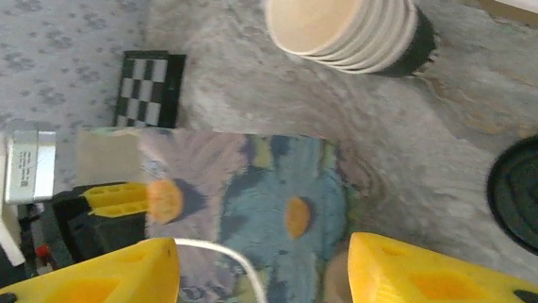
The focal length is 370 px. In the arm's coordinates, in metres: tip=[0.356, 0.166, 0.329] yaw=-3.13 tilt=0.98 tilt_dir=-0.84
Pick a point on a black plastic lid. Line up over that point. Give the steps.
Black plastic lid: at (523, 186)
Spot straight below the gripper: (500, 213)
Offset right in the image ≈ 0.017 m
Offset up in the image ≈ 0.018 m
Image right, in the arm's axes = (cos(yaw), sin(yaw)) = (cos(-3.13), sin(-3.13)) = (-1.000, -0.012)
Image up, in the arm's axes = (-sin(yaw), cos(yaw)) = (0.012, -1.000)
Move = offset right × image right + offset up × image up = 0.017 × (-1.000, -0.012) + 0.018 × (0.012, -1.000) = (-0.017, -0.018) m
Target = tip + move = (0.356, 0.166) + (-0.017, -0.018) = (0.339, 0.148) m
Distance to move = √((-0.017)² + (-0.018)²) = 0.025 m
Lined up to begin with (within 0.02 m)? 0.025 ≥ 0.02, so no
